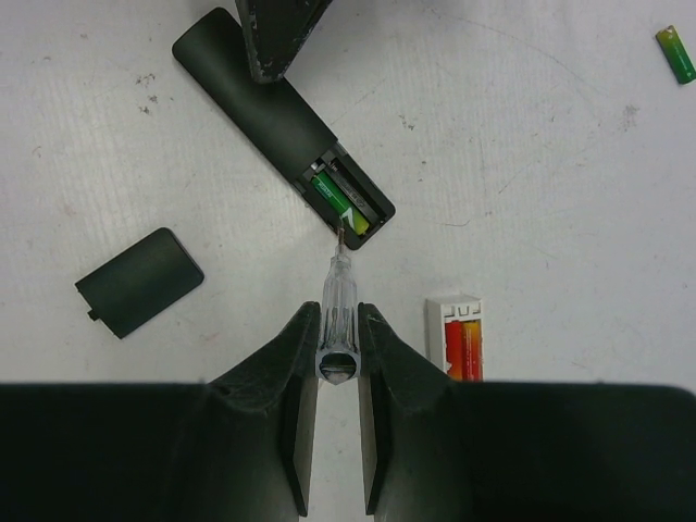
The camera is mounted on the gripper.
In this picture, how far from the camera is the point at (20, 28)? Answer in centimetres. about 21.4 cm
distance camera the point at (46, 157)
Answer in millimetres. about 220 mm
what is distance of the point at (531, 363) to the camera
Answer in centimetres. about 30.2 cm
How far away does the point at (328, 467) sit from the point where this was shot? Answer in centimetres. about 27.0 cm
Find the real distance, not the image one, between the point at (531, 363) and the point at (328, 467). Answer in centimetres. about 15.7 cm
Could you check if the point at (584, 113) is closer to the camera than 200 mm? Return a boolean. false
